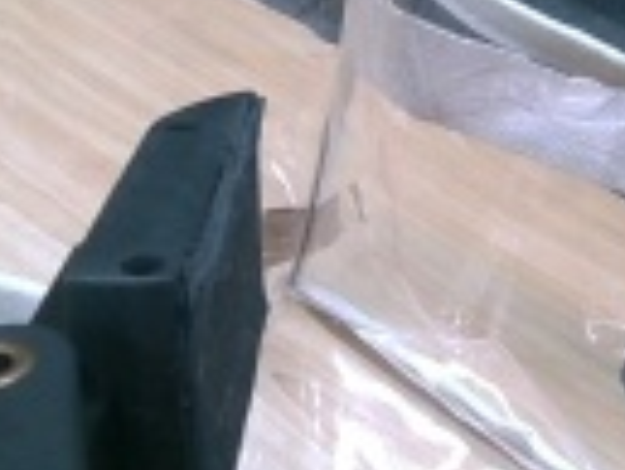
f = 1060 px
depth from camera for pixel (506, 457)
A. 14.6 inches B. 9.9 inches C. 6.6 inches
A.
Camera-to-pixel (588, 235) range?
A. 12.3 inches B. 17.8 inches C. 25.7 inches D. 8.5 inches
B.
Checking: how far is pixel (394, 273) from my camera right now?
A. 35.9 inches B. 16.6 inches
B.
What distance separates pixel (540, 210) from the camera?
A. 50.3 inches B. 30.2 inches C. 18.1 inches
C.
